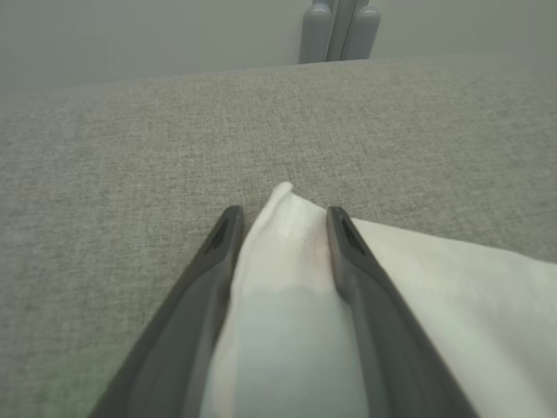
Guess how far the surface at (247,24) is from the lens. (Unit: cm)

39.1

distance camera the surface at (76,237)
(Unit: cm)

8.4

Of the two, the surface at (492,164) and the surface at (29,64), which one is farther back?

surface at (29,64)

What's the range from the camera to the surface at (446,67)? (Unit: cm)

13.7

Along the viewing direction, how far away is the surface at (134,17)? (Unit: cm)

35.8

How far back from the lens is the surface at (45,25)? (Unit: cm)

34.6

